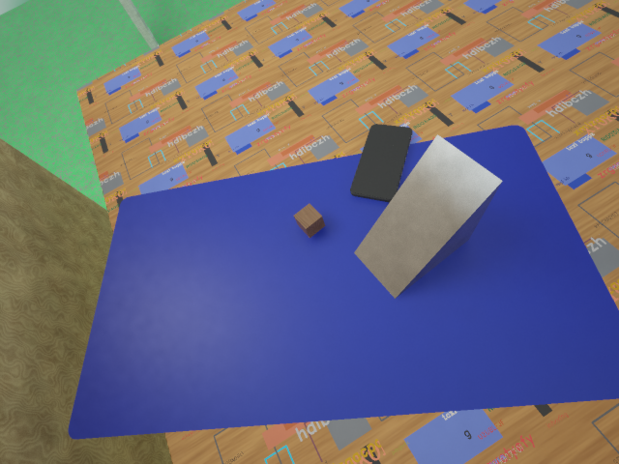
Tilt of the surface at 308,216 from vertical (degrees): 90
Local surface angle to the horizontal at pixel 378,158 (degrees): 0
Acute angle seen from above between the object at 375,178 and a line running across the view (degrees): 71
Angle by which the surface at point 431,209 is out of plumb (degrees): 43
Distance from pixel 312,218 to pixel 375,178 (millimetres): 119
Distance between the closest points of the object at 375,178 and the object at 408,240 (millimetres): 26
